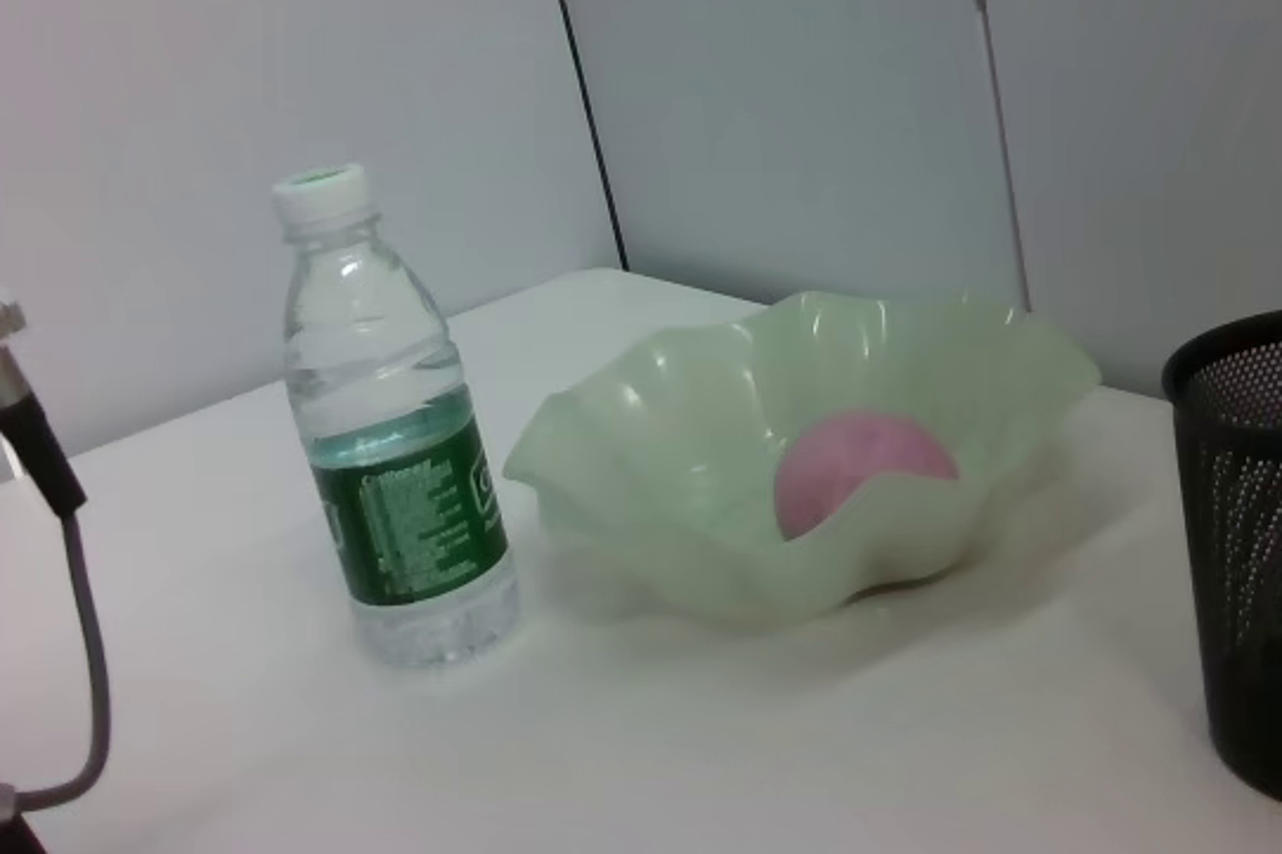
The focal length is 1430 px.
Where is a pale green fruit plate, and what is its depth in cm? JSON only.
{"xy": [646, 462], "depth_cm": 58.5}
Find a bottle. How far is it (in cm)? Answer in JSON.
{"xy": [379, 391], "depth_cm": 48.4}
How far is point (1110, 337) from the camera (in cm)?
61.9
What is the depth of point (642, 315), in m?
0.861
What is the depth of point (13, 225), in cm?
80.8
